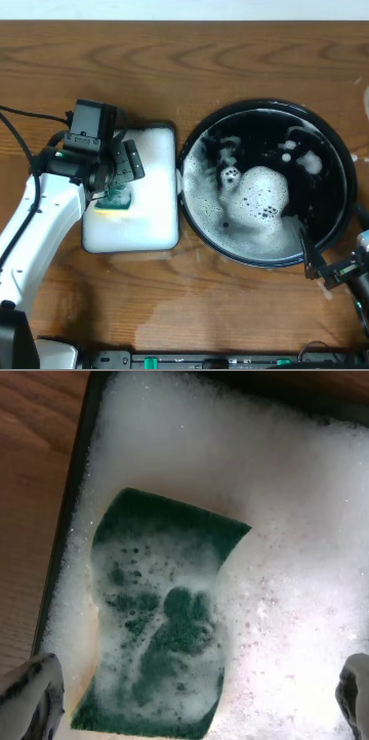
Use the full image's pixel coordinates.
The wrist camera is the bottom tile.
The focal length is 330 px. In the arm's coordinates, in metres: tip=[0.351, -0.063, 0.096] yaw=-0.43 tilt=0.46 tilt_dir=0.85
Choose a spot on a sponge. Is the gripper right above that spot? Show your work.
Sponge: pixel (160, 629)
Going straight down, the gripper lands at: (180, 622)
Error right in the picture: about -0.010 m
Error up in the picture: about -0.002 m
Picture right, in the arm's axes = (cos(yaw), sin(yaw)) = (cos(-0.43), sin(-0.43)) = (0.909, -0.417)
Picture up, in the arm's axes = (-sin(yaw), cos(yaw)) = (0.417, 0.909)
Move = error right * picture right + error up * picture up = -0.010 * (0.909, -0.417) + (-0.002) * (0.417, 0.909) = (-0.010, 0.002) m
Target = tip + move = (0.351, -0.063) + (-0.010, 0.002) = (0.341, -0.061) m
Distance to move = sqrt((-0.010)^2 + 0.002^2) = 0.010 m
Lined up (within 0.02 m)? 0.010 < 0.02, so yes
